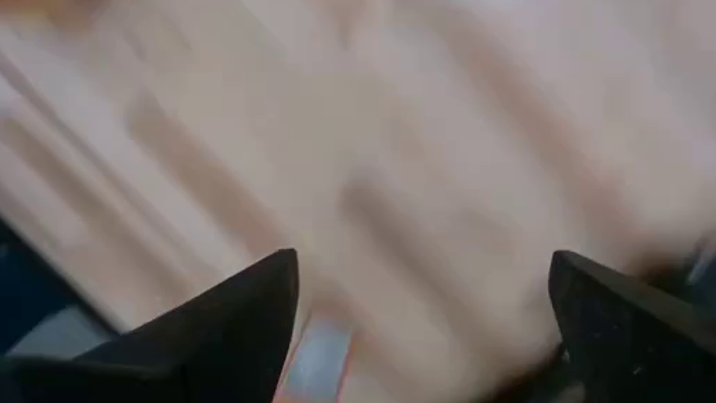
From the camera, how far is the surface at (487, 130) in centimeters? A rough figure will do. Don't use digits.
Thirty-two centimetres
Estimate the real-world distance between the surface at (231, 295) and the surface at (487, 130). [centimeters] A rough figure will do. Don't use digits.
Twenty-seven centimetres
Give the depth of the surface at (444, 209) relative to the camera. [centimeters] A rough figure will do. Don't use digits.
Thirty-four centimetres
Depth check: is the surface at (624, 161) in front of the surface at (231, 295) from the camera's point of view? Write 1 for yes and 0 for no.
0
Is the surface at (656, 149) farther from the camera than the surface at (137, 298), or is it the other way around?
The surface at (137, 298)
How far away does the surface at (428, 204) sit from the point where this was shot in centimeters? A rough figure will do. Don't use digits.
Thirty-four centimetres
